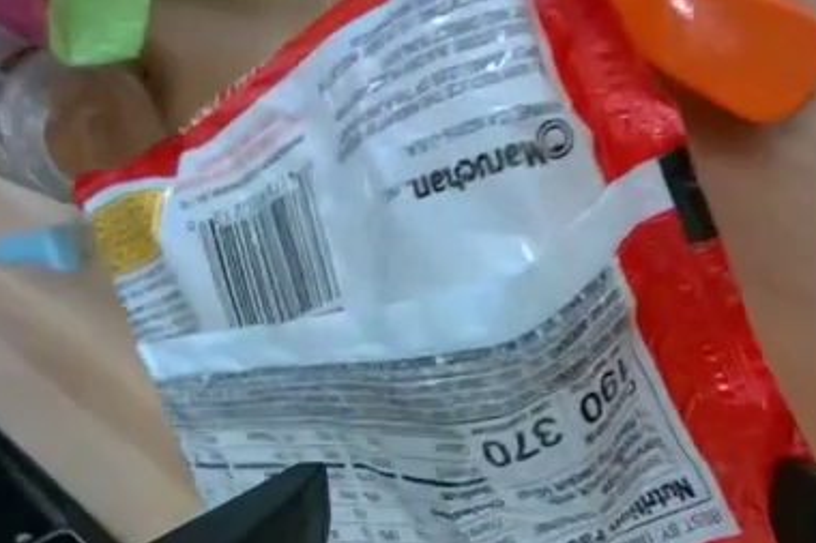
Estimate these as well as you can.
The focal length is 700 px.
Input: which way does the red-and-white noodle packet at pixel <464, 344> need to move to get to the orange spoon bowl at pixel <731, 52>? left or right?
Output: right
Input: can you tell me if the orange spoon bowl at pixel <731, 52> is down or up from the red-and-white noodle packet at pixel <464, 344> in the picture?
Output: up
